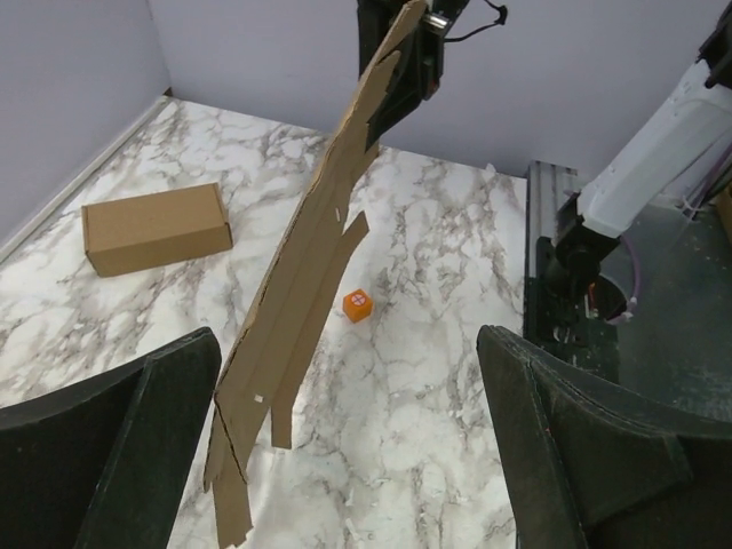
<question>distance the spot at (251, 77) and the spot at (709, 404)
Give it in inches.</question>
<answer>36.2 inches</answer>
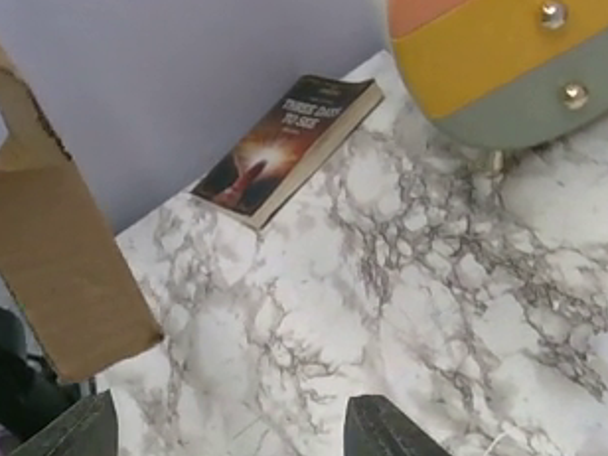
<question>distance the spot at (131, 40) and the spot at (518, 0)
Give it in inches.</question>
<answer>18.3 inches</answer>
